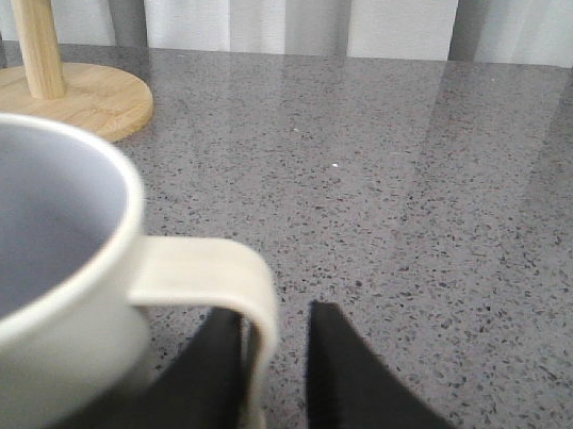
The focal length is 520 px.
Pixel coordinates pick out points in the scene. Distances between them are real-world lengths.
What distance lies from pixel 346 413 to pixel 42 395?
0.151 ft

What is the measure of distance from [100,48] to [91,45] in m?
0.01

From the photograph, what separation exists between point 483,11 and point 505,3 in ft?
0.06

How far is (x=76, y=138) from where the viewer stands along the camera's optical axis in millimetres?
114

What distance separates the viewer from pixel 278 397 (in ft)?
0.57

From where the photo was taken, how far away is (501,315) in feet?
0.70

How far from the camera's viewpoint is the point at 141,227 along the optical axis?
9.6 cm

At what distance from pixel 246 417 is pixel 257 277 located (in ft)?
0.11

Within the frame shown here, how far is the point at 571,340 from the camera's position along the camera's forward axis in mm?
205

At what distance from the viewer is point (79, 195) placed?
4.71 inches

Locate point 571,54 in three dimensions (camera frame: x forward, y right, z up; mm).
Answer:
(495, 266, 149)

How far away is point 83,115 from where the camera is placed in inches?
12.70

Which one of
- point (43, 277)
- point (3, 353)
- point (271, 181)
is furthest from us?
point (271, 181)

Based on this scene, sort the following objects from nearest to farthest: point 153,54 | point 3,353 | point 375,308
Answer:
point 3,353 → point 375,308 → point 153,54

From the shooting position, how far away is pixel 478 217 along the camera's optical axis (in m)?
0.27

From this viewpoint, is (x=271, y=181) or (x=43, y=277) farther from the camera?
(x=271, y=181)

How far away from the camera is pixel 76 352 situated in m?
0.08

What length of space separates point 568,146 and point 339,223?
0.612 feet

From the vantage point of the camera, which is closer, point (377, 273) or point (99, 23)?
point (377, 273)

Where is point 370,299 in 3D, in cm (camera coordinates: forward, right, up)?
(21.7, 3.5, -3.5)

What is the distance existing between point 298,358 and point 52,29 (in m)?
0.26

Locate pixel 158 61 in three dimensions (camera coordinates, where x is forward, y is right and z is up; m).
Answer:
(0.446, -0.110, 0.131)

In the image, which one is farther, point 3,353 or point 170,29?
point 170,29
